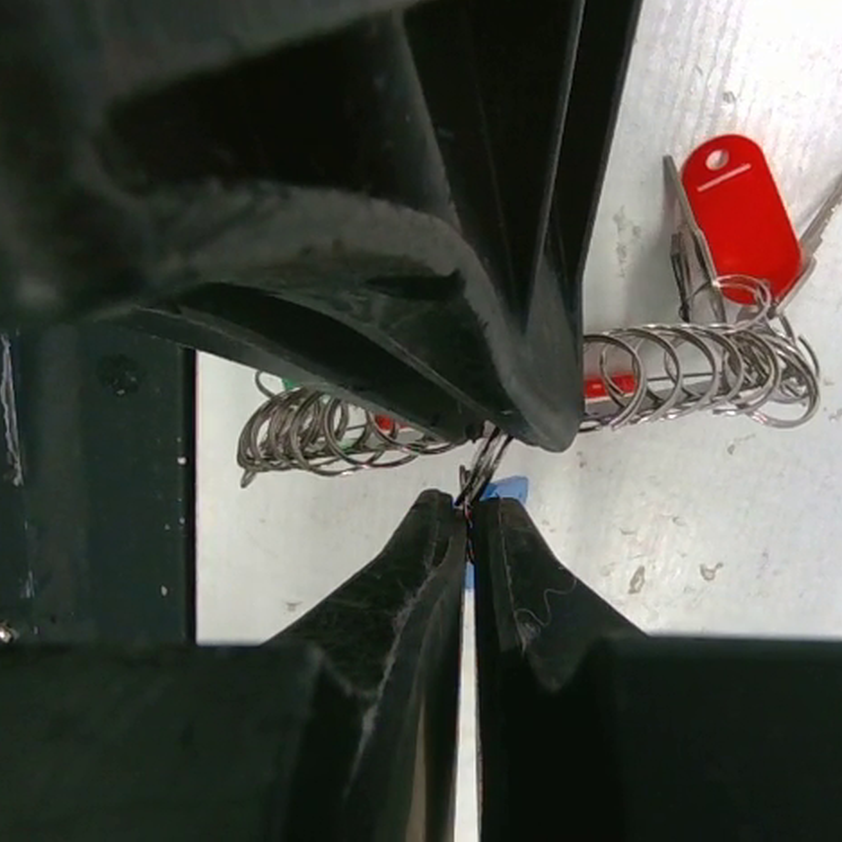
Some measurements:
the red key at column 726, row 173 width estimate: 0.022m
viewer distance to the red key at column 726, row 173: 0.207m
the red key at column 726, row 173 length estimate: 0.046m
